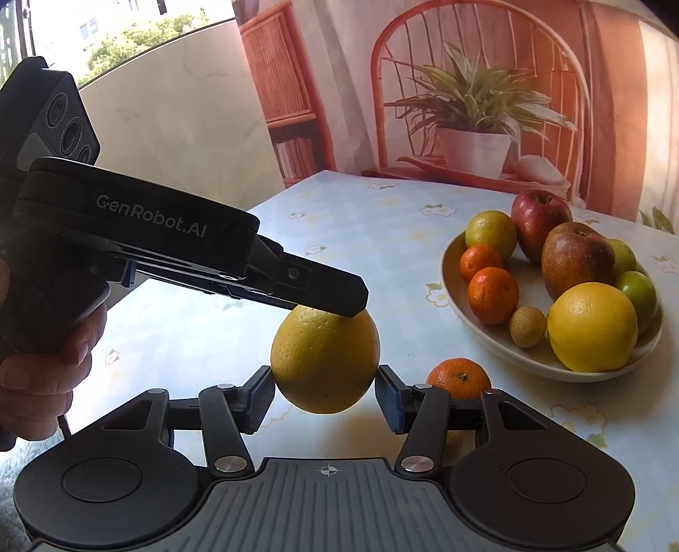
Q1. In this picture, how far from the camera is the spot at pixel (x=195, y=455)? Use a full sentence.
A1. The z-distance from the camera to the spot at pixel (x=195, y=455) is 16.6 centimeters.

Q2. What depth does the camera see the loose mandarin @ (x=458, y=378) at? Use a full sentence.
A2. The loose mandarin @ (x=458, y=378) lies at roughly 14.7 centimeters from the camera.

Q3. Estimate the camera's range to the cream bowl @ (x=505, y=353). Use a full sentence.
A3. From where the picture was taken, the cream bowl @ (x=505, y=353) is about 15.6 centimeters away.

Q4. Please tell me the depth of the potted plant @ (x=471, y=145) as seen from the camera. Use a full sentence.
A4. The estimated depth of the potted plant @ (x=471, y=145) from the camera is 46.7 centimeters.

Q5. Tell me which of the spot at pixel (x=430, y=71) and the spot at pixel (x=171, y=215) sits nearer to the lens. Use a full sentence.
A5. The spot at pixel (x=430, y=71) and the spot at pixel (x=171, y=215) differ in depth, and the closer of them is the spot at pixel (x=171, y=215).

